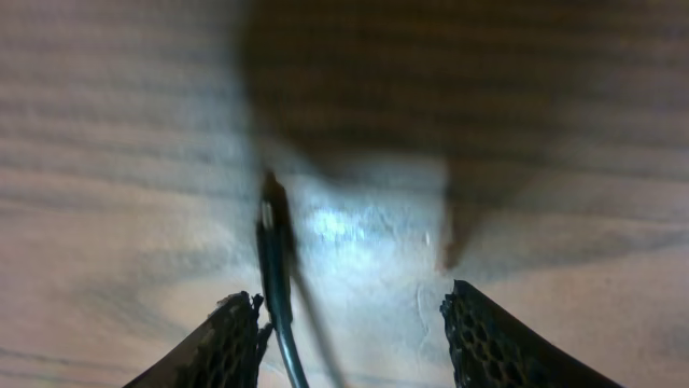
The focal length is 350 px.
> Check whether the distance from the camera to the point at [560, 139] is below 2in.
no
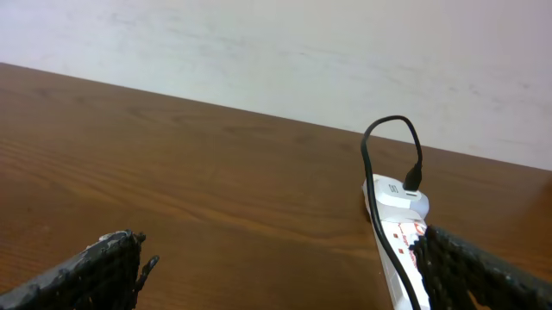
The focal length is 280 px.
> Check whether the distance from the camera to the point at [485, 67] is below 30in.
yes
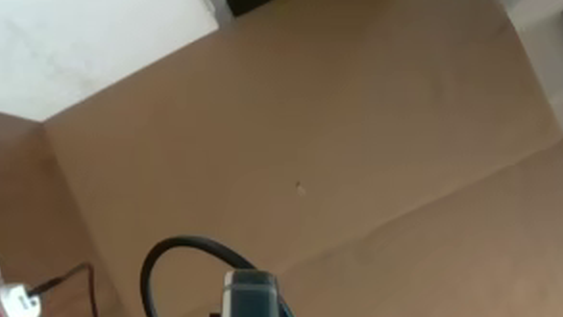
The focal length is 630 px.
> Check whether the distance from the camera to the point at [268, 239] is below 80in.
yes
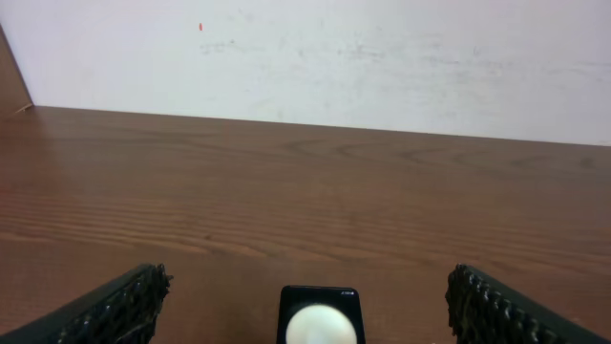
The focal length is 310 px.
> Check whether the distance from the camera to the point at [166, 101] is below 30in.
yes
